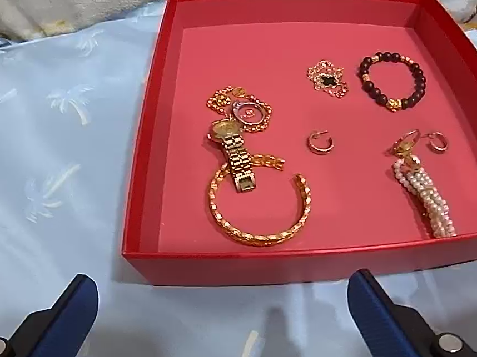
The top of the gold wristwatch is 2.2 cm above the bed.
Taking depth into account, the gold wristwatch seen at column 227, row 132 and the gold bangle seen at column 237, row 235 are 6.6 cm apart.
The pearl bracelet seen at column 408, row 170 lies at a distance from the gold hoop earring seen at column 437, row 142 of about 4.8 cm.
